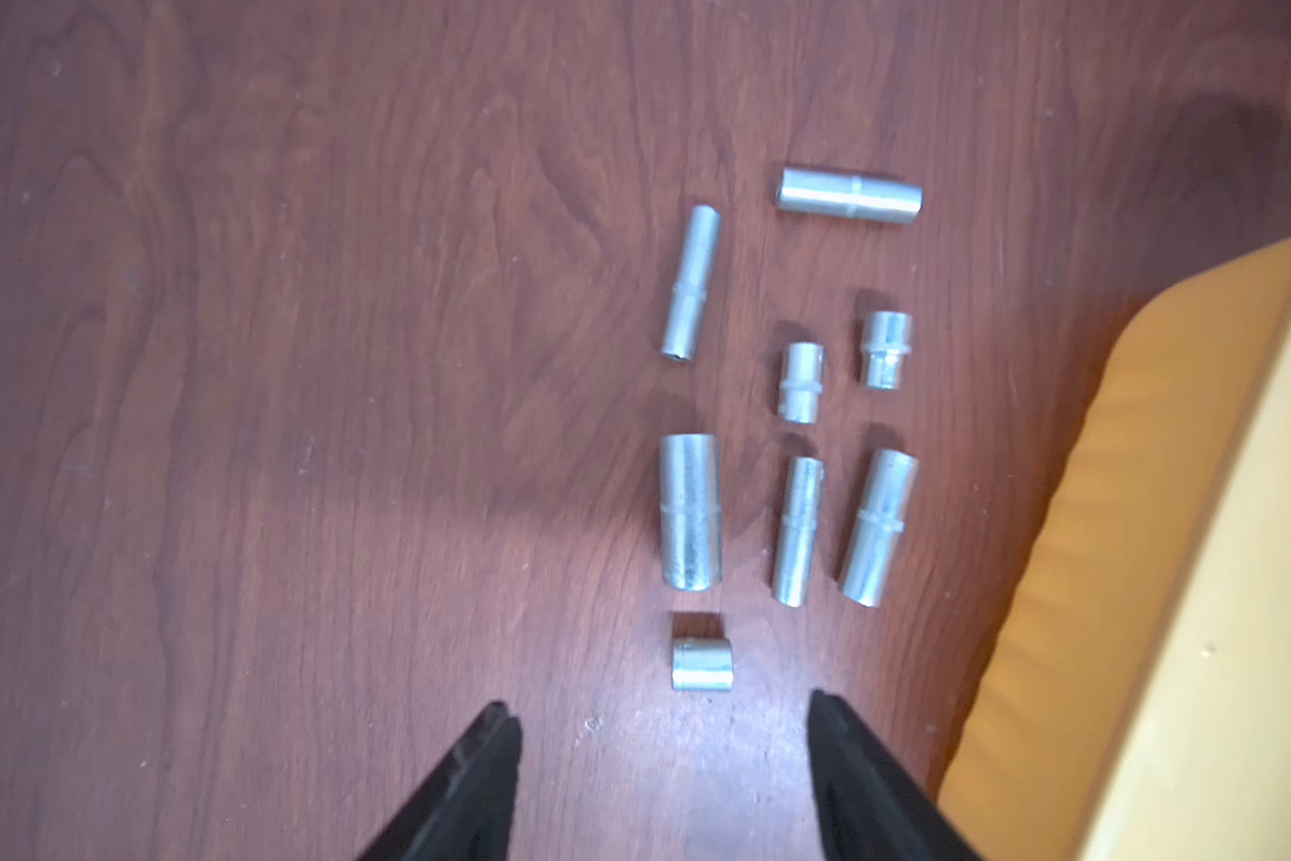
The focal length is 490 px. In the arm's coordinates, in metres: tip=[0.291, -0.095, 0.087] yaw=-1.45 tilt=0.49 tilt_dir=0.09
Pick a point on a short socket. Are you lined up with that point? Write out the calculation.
Short socket: pixel (702, 665)
Spot straight below the gripper: (667, 588)
Error right in the image ≈ 0.011 m
Error up in the image ≈ -0.019 m
Image right, in the arm's axes = (cos(yaw), sin(yaw)) = (cos(-1.45), sin(-1.45)) = (0.121, -0.993)
Image up, in the arm's axes = (-sin(yaw), cos(yaw)) = (0.993, 0.121)
Move = error right × image right + error up × image up = 0.011 × (0.121, -0.993) + (-0.019) × (0.993, 0.121) = (-0.018, -0.013) m
Target = tip + move = (0.291, -0.095) + (-0.018, -0.013) = (0.273, -0.108) m
Length of the move = √((-0.018)² + (-0.013)²) = 0.022 m
Lined up (within 0.02 m)? 0.022 ≥ 0.02, so no
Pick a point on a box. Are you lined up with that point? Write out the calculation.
Box: pixel (1199, 569)
Spot straight below the gripper: (667, 588)
Error right in the image ≈ 0.120 m
Error up in the image ≈ 0.021 m
Image right, in the arm's axes = (cos(yaw), sin(yaw)) = (cos(-1.45), sin(-1.45)) = (0.121, -0.993)
Image up, in the arm's axes = (-sin(yaw), cos(yaw)) = (0.993, 0.121)
Move = error right × image right + error up × image up = 0.120 × (0.121, -0.993) + 0.021 × (0.993, 0.121) = (0.035, -0.117) m
Target = tip + move = (0.291, -0.095) + (0.035, -0.117) = (0.326, -0.212) m
Length of the move = √(0.035² + (-0.117)²) = 0.122 m
Lined up (within 0.02 m)? 0.122 ≥ 0.02, so no
